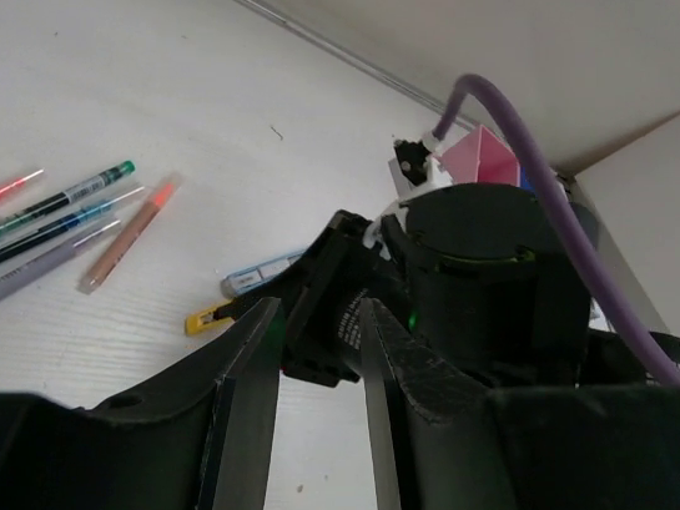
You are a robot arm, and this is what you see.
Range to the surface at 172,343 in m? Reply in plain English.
About 0.340 metres from the camera.

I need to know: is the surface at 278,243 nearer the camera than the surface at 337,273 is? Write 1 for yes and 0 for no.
0

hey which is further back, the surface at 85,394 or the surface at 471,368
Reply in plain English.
Farther: the surface at 85,394

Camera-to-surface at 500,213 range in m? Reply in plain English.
0.180 metres, roughly.

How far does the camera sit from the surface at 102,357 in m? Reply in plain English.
I'd estimate 0.309 metres.

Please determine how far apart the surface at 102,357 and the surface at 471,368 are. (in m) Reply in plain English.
About 0.234 metres.

